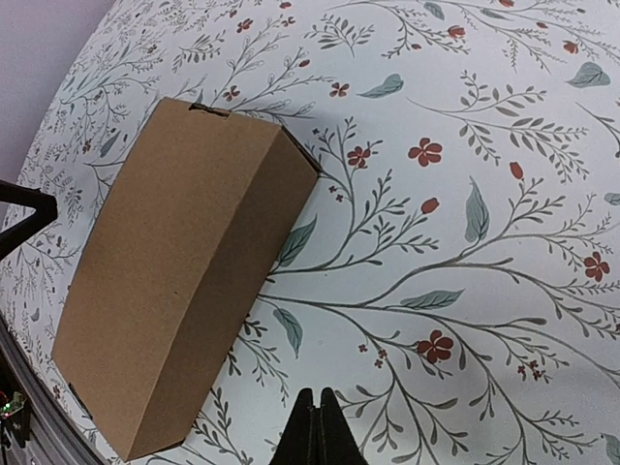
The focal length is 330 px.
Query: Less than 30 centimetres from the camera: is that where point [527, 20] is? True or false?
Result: true
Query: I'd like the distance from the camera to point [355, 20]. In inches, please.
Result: 7.9
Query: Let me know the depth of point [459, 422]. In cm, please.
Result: 12.2
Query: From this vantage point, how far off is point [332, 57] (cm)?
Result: 19.9
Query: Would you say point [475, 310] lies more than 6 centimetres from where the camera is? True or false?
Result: true
